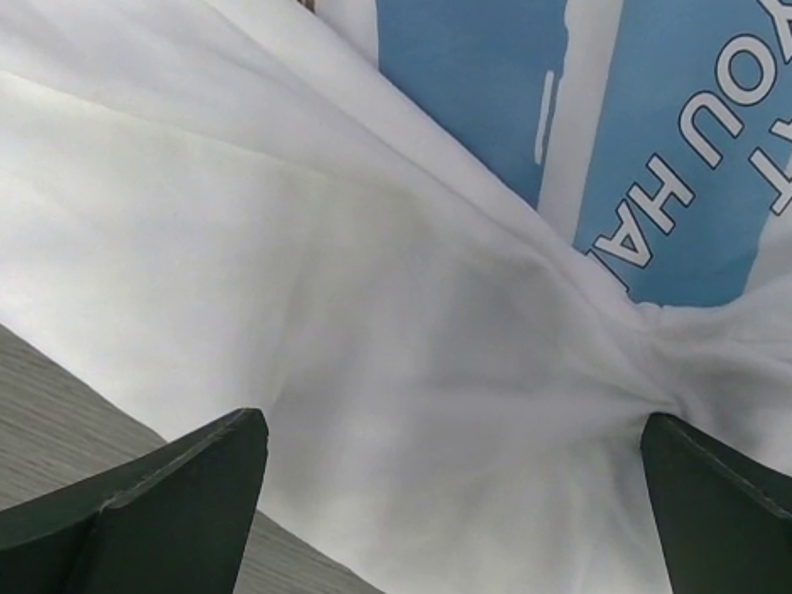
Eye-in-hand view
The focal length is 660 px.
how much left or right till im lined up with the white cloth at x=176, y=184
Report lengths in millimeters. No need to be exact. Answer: left: 60 mm
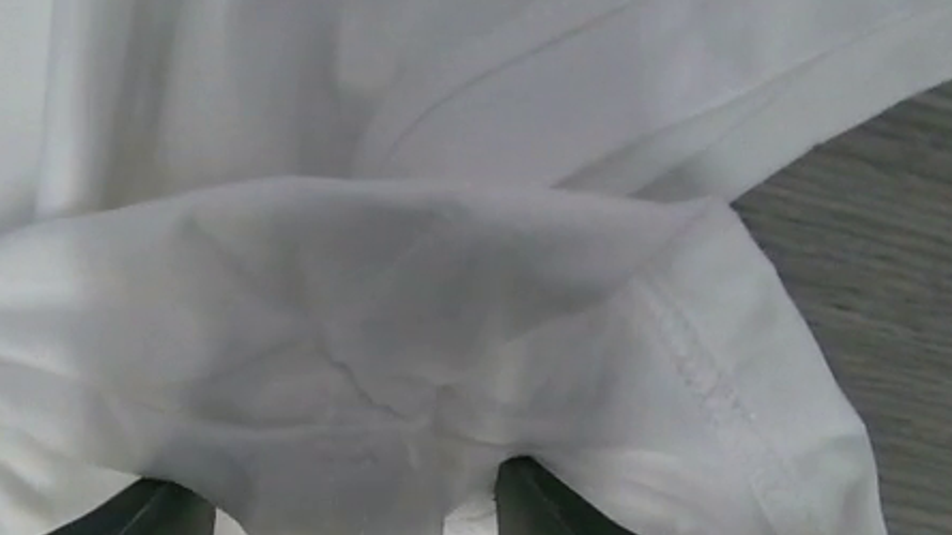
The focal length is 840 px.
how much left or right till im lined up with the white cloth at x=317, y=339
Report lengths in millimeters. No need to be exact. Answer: left: 5 mm
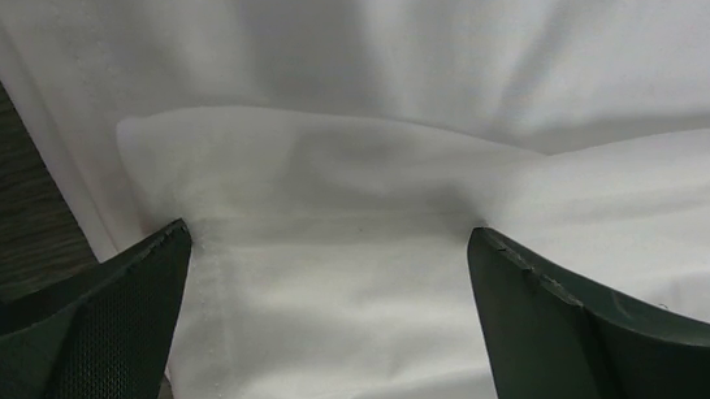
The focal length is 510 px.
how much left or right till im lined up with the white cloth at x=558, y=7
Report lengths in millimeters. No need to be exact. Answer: right: 57 mm
